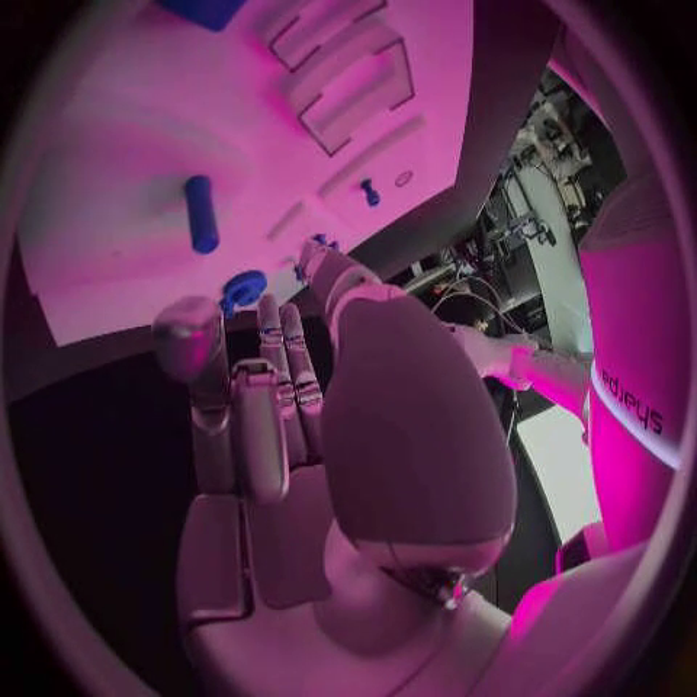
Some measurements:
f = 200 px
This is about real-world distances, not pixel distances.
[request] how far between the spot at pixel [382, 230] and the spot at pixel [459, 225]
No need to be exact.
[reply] 30 cm.
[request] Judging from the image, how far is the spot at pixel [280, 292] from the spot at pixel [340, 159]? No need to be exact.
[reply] 24 cm.
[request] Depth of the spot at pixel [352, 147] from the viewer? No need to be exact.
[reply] 13 cm.
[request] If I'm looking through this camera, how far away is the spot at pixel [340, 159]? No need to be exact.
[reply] 13 cm.
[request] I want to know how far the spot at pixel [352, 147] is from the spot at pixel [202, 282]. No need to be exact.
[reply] 19 cm.
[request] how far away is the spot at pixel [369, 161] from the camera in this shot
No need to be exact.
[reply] 14 cm.
